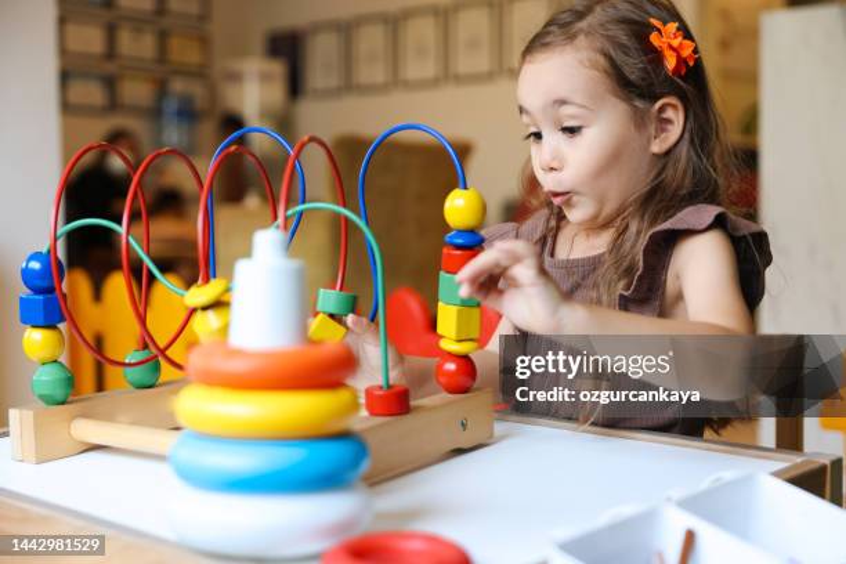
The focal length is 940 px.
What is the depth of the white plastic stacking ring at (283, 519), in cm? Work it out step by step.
Endpoints: (168, 511), (371, 518)
Actual size ≈ 9.6 cm
Size in the image = √((371 - 168)² + (518 - 511)²) = 203 px
Depth = focal length × actual size / size in the image = 940 × 9.6 / 203 = 44.5 cm
